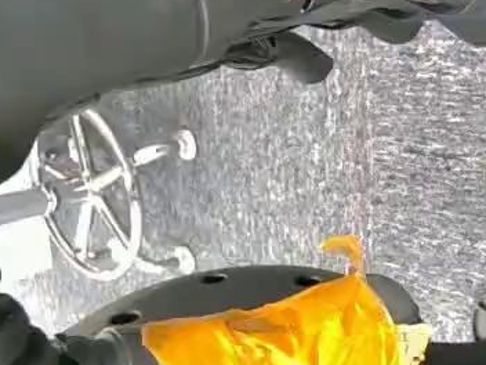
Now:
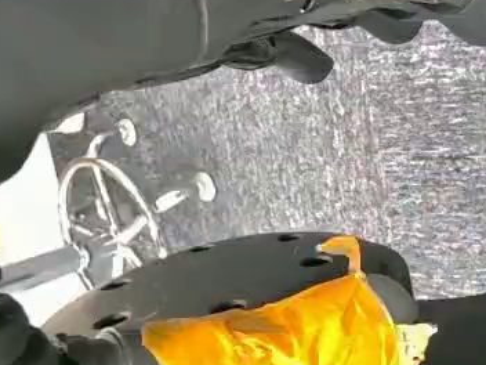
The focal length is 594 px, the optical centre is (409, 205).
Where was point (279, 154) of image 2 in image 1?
[267, 124]
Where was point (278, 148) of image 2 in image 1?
[267, 118]
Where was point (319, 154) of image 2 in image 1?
[309, 130]
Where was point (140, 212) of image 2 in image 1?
[116, 161]
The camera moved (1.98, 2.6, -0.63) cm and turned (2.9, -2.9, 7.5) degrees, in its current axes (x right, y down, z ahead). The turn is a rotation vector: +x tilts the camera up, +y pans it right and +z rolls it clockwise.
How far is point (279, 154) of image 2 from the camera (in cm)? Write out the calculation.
Same point in image 1: (267, 124)
Lens distortion: small
Corrected for the turn = (267, 124) rotated by (-2.9, 2.9, -7.5) degrees = (292, 172)
Disparity in y = 172 - 154 = 18 px
Pixels from centre = 172 - 205 = -33 px
Depth = (focal length · move down - pixels from centre · move ahead) / disparity = (594 · 2.6 - (-33) · (-0.63)) / 18 = (1544.4 - 20.79) / 18 = 1523.61 / 18 = 84.6 cm
